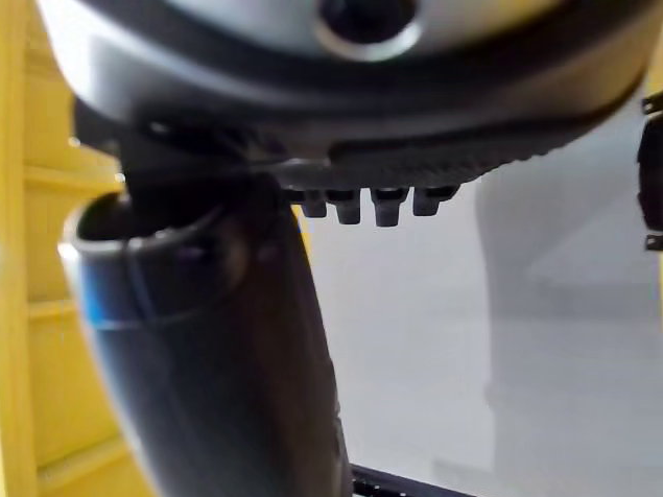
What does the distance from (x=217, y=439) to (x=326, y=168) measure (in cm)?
4.9

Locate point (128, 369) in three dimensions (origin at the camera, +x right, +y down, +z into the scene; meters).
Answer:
(-0.030, 0.018, 0.046)

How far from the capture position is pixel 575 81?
0.049 m

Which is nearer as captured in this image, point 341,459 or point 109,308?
point 109,308

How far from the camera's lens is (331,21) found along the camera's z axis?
0.043m

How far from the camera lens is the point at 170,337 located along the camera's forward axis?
46 millimetres

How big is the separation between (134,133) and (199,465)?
0.054 m

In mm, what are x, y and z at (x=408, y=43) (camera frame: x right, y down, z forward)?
(11, -29, 45)

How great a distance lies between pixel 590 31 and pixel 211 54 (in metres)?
0.053

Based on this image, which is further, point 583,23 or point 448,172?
point 448,172

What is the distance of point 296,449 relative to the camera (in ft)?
0.189

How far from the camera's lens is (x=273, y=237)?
0.179 ft

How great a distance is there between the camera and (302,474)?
0.198 ft

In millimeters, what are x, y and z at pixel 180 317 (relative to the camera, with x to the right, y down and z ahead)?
(-22, 10, 46)

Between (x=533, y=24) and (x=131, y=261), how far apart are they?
0.064 meters

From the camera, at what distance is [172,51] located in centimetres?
4.4

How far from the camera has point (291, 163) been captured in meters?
0.056

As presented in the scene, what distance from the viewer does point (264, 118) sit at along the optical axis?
0.049 metres

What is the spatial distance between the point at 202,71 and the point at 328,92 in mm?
18

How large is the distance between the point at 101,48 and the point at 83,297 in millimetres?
35
